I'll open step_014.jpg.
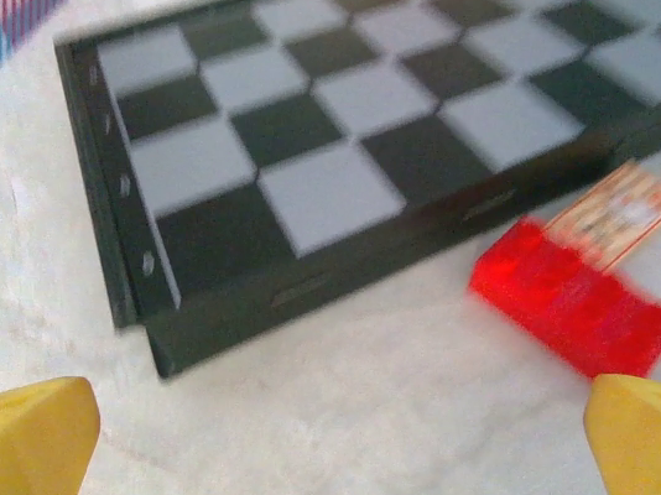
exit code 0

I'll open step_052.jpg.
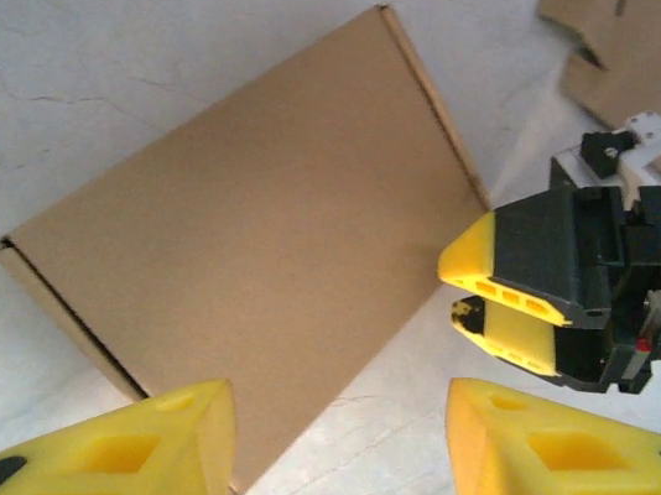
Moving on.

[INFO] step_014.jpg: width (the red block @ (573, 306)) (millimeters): 31
